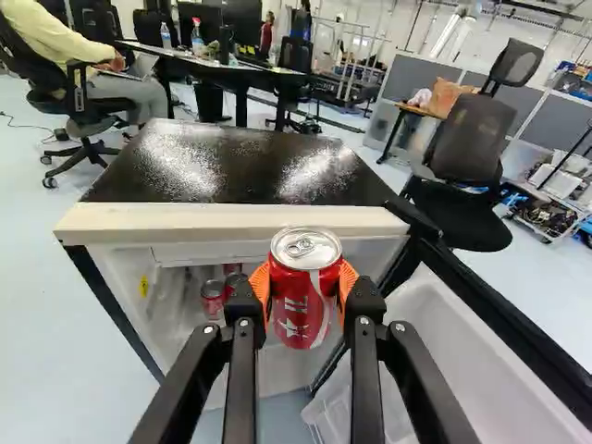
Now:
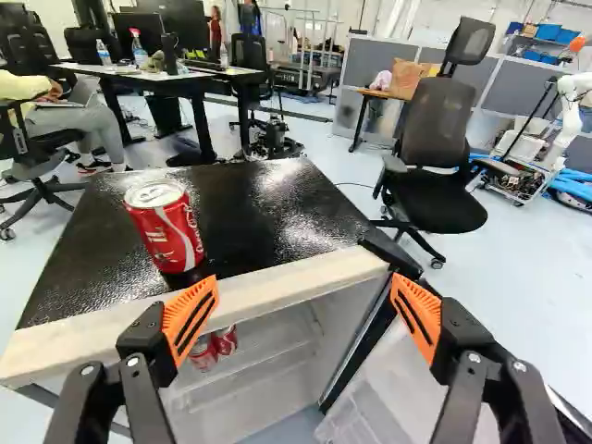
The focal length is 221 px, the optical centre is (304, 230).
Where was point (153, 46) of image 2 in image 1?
[210, 37]
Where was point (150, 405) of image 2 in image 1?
on the gripper
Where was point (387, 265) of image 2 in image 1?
[407, 226]
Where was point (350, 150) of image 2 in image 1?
[378, 161]
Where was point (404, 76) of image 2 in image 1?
[444, 96]
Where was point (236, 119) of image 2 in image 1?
[272, 117]
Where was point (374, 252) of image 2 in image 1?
[396, 213]
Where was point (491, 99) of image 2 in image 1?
[530, 131]
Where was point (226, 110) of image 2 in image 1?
[264, 109]
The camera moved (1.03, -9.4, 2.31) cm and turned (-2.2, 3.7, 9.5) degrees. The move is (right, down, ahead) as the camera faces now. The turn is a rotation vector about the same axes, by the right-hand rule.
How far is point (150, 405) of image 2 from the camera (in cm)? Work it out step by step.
Same point in image 1: it moves with the camera, so can't triangulate
Depth ≈ 8.5 cm
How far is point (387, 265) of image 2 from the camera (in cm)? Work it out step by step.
Same point in image 1: (407, 226)
Lens distortion: small
Corrected for the turn = (407, 226) rotated by (2.2, -3.7, -9.5) degrees = (388, 202)
Shift in y = 202 - 265 = -63 px
Pixels from centre = 202 - 230 = -28 px
Depth = (focal length × move down - pixels from centre × move ahead) / shift = (221 × (-9.4) - (-28) × 2.31) / (-63) = (-2077.4 - (-64.68)) / (-63) = -2012.72 / (-63) = 31.9 cm
